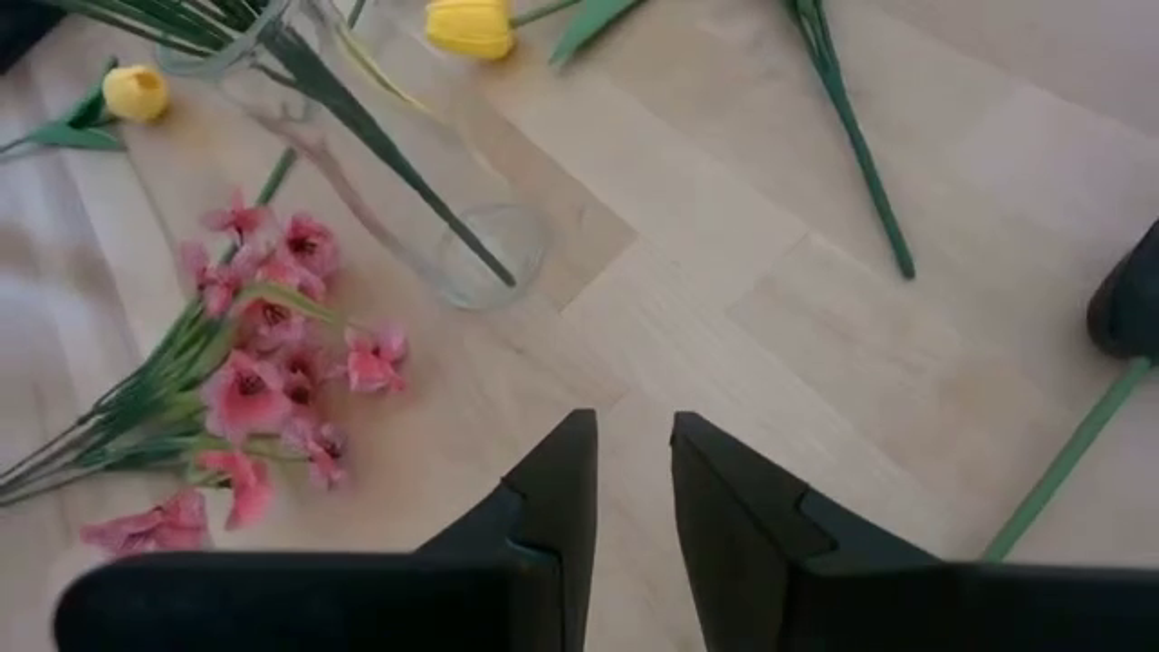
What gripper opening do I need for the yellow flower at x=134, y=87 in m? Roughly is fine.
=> about 0.04 metres
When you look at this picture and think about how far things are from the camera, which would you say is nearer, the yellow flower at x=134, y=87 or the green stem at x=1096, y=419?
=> the green stem
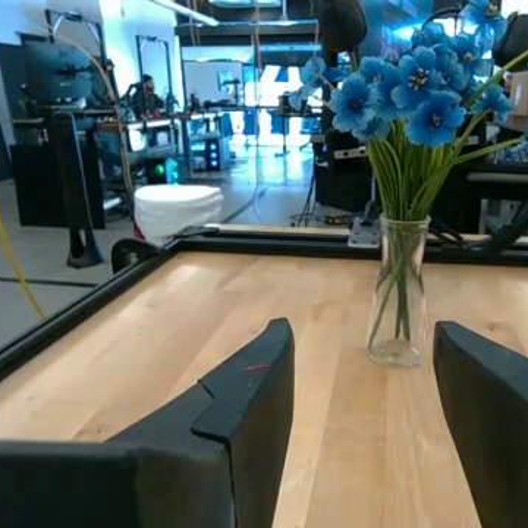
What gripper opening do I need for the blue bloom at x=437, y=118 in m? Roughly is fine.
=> about 0.04 metres
